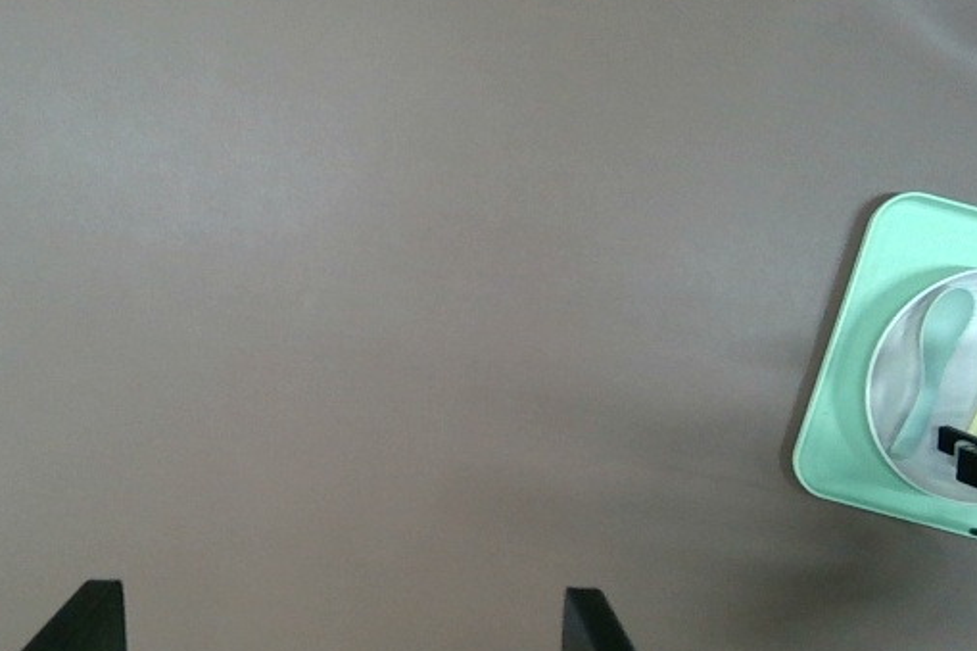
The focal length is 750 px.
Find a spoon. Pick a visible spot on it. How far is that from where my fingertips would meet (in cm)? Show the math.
Where the fingertips would meet: pixel (345, 629), depth ≈ 16.4 cm
Spoon: pixel (947, 319), depth ≈ 60.2 cm
Forward = object depth − fingertip depth = 60.2 − 16.4 = 43.8 cm
Right of the fingertips ≈ 46.4 cm
Down from the fingertips ≈ -8.5 cm
Straight-line distance = √(forward² + right² + down²) = √(43.8² + 46.4² + (-8.5)²) = 64.4 cm
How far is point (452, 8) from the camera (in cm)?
61.0
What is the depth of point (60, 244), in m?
0.633
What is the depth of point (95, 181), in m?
0.628
